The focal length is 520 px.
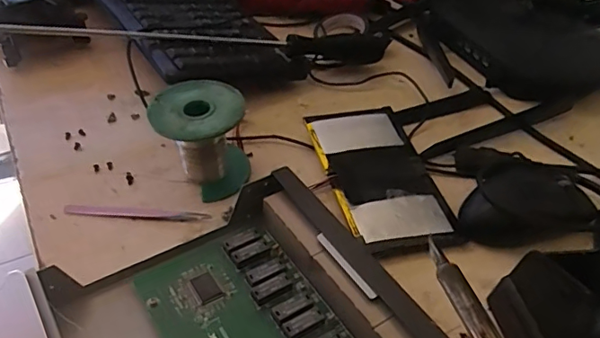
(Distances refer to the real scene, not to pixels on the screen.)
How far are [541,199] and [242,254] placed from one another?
22.3 centimetres

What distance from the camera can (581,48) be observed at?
0.561m

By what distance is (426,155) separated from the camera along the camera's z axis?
441 millimetres

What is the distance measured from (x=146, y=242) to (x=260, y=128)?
5.91 inches

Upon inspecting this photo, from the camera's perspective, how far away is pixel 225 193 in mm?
399

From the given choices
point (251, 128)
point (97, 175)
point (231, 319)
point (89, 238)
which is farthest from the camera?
point (251, 128)

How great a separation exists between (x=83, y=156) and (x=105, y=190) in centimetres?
4.4

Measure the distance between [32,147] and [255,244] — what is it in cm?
21.1

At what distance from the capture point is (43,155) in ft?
1.350

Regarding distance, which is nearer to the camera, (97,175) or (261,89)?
(97,175)

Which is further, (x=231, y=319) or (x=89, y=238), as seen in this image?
(x=89, y=238)

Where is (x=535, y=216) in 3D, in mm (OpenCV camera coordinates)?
(173, 35, 380)

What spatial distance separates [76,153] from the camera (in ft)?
1.372

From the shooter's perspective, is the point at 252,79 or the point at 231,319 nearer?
the point at 231,319

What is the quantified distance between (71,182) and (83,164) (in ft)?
0.072

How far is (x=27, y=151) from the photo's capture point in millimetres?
415

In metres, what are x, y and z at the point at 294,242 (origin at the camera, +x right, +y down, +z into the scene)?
(-0.004, 0.047, 0.333)

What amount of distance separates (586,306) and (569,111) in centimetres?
28.0

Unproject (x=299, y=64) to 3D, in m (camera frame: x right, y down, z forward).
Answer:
(0.000, -0.102, 0.507)

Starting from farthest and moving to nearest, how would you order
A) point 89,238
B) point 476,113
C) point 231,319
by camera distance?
point 476,113 > point 89,238 > point 231,319

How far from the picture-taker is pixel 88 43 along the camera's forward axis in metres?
0.519

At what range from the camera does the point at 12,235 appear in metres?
1.247

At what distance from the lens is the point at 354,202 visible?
1.254 feet
